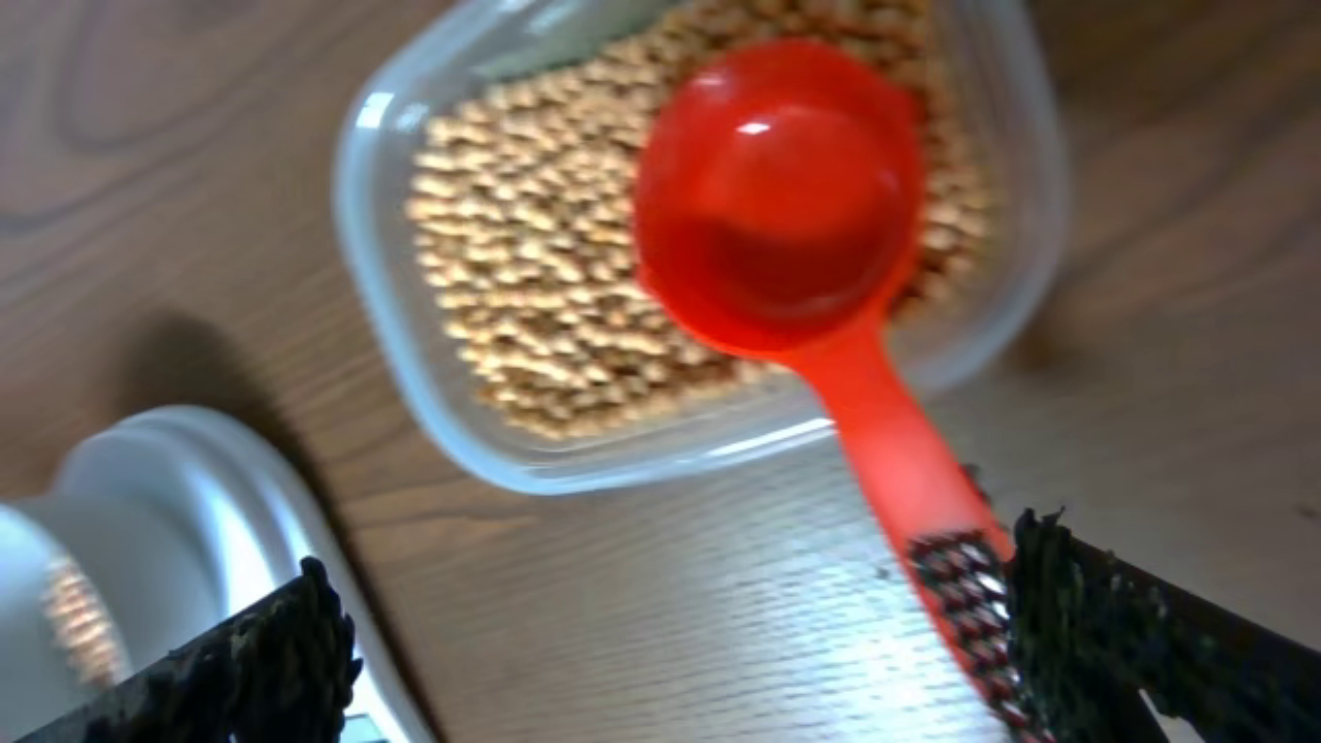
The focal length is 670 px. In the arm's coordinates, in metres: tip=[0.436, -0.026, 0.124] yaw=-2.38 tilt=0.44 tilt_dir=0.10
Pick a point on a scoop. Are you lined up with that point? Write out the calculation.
Scoop: at (781, 178)
Spot straight below the gripper: (757, 472)
Gap right in the image ≈ 0.002 m
Gap up in the image ≈ 0.069 m
Image right, in the arm's axes = (cos(yaw), sin(yaw)) = (cos(-2.38), sin(-2.38)) = (-0.724, -0.690)
Image up, in the arm's axes = (-sin(yaw), cos(yaw)) = (0.690, -0.724)
Move = gap right * image right + gap up * image up = 0.002 * (-0.724, -0.690) + 0.069 * (0.690, -0.724) = (0.046, -0.051) m
Target = tip + move = (0.436, -0.026) + (0.046, -0.051) = (0.482, -0.077) m
Distance to move = sqrt(0.046^2 + (-0.051)^2) = 0.069 m
Lined up (within 0.02 m)? 0.069 >= 0.02, so no
